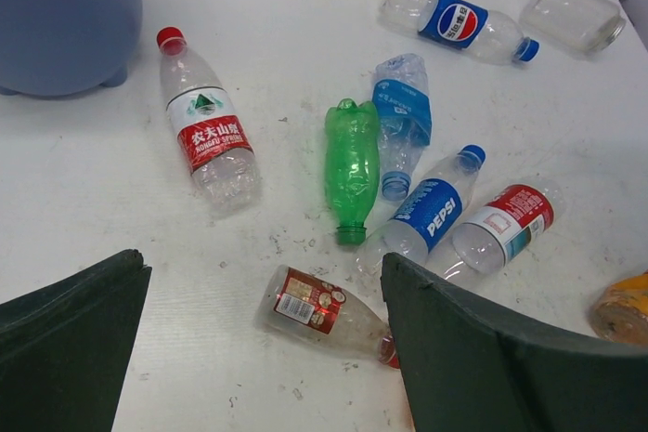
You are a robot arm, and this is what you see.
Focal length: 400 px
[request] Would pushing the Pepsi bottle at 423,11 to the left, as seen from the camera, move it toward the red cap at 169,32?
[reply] yes
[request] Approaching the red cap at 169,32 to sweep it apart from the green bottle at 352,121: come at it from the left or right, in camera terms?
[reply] right
